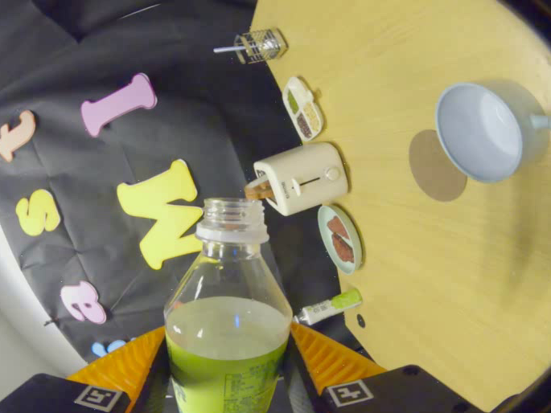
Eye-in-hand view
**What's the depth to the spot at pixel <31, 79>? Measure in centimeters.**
~51.7 centimeters.

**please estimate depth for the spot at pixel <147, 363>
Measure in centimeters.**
~7.6 centimeters.

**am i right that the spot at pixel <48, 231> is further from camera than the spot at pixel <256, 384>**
Yes.

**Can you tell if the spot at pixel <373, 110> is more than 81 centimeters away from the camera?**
No.

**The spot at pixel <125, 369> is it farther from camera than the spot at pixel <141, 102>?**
No.

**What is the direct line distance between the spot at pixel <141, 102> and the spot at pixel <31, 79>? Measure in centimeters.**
~56.8 centimeters.

